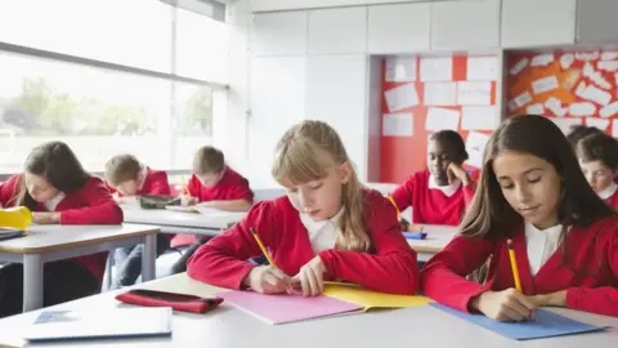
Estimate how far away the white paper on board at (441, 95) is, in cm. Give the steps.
Endpoints: (423, 93), (456, 93)
True size ≈ 28.1 cm
Size in pixels = 456 − 423 = 33 px
Focal length ≈ 670 px
Distance = focal length × true size / size in pixels = 670 × 28.1 / 33 = 570.5 cm
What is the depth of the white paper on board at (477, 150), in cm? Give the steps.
Endpoints: (480, 131), (469, 164)
True size ≈ 28.7 cm
Size in pixels = √((480 − 469)² + (164 − 131)²) = 35 px
Distance = focal length × true size / size in pixels = 670 × 28.7 / 35 = 549.4 cm
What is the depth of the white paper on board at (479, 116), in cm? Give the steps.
Endpoints: (461, 118), (497, 118)
True size ≈ 30.3 cm
Size in pixels = 497 − 461 = 36 px
Distance = focal length × true size / size in pixels = 670 × 30.3 / 36 = 563.9 cm
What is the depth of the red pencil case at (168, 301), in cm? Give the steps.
Endpoints: (117, 294), (217, 306)
True size ≈ 21.0 cm
Size in pixels = √((217 − 117)² + (306 − 294)²) = 101 px
Distance = focal length × true size / size in pixels = 670 × 21.0 / 101 = 139.3 cm
